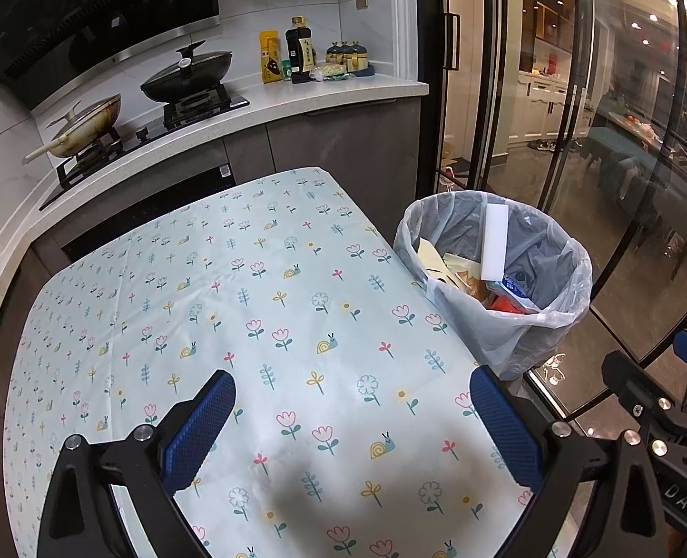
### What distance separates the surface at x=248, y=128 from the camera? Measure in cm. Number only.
66

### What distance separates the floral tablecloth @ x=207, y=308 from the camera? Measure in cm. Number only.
28

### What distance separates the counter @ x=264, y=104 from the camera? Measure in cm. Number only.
67

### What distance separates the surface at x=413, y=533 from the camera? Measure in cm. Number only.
13

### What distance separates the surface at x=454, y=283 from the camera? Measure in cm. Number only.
34

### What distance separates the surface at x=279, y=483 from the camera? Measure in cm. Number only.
17

